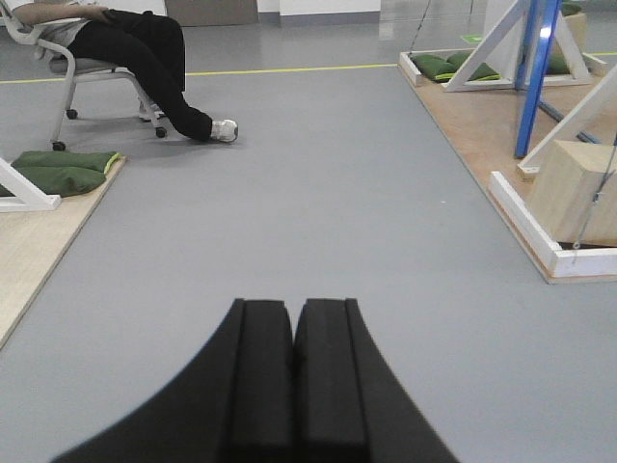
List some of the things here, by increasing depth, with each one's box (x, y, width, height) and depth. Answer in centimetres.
1. white wooden frame: [489, 172, 128, 111], 138.0 cm
2. wooden box: [526, 141, 91, 106], 140.1 cm
3. wooden board: [0, 157, 125, 191], 167.3 cm
4. white wooden frame: [518, 66, 99, 112], 180.9 cm
5. white wooden frame: [0, 157, 62, 55], 183.9 cm
6. green sandbag: [0, 167, 106, 30], 192.9 cm
7. blue metal pole: [515, 0, 46, 158], 193.9 cm
8. green sandbag: [12, 150, 108, 24], 213.0 cm
9. gray office chair: [0, 0, 167, 150], 222.9 cm
10. wooden board: [400, 67, 217, 216], 236.6 cm
11. white wooden frame: [443, 0, 149, 92], 263.0 cm
12. green sandbag: [446, 52, 54, 29], 291.2 cm
13. green sandbag: [412, 54, 44, 28], 297.2 cm

